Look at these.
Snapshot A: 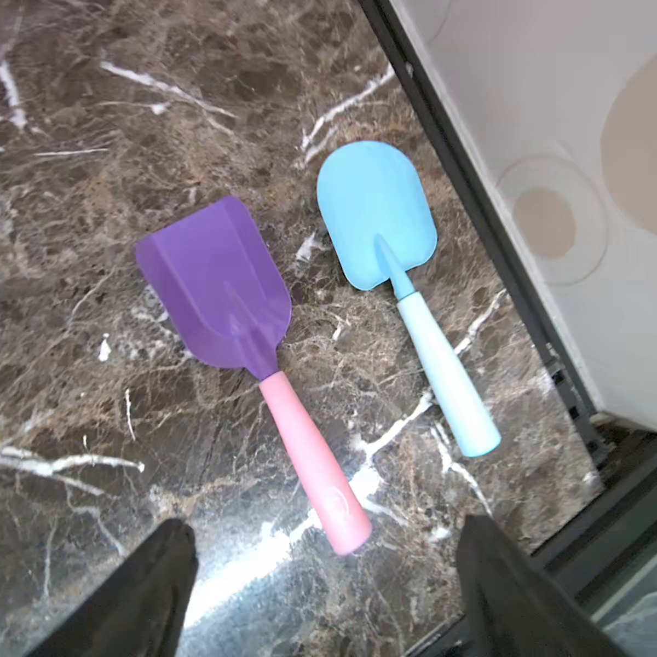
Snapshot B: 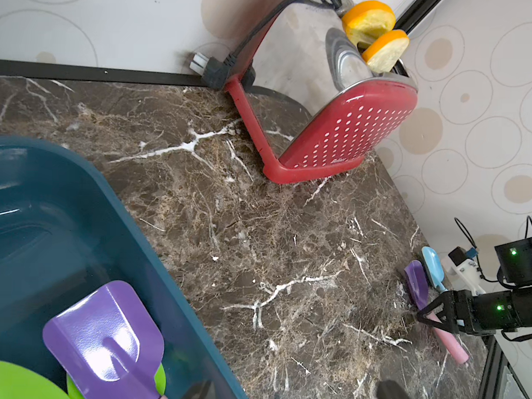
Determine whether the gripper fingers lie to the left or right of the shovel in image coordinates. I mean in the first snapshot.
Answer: right
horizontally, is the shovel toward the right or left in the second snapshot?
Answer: left
